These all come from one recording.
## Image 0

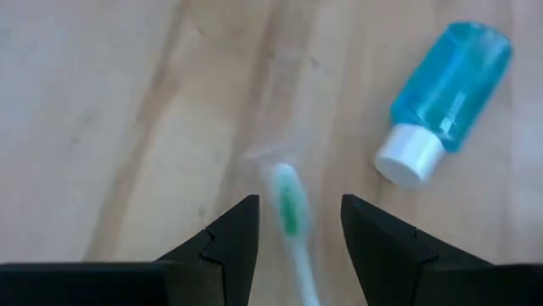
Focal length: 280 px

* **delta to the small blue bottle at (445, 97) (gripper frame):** right by 6.6 cm, then up by 3.8 cm, then forward by 2.6 cm
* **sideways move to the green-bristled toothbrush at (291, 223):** left by 0.2 cm
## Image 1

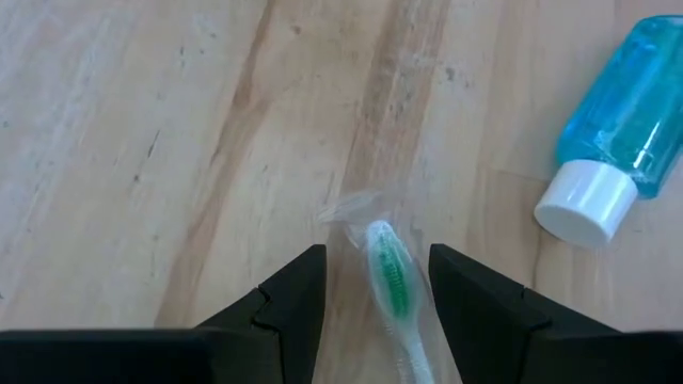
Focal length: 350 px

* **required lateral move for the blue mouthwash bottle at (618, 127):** right
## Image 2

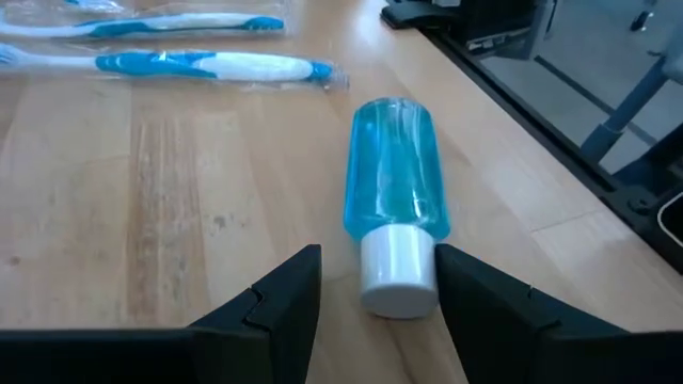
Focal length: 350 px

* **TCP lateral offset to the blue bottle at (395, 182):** right by 0.7 cm
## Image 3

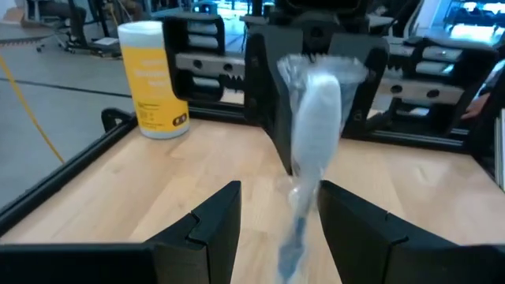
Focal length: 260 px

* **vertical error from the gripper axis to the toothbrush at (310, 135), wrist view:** up by 2.7 cm
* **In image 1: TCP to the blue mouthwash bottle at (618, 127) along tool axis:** 1.5 cm
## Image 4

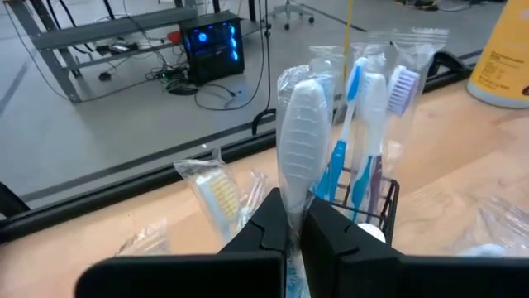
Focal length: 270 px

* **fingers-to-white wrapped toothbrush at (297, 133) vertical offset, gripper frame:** up by 3.3 cm
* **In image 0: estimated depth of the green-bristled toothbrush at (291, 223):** 12.2 cm
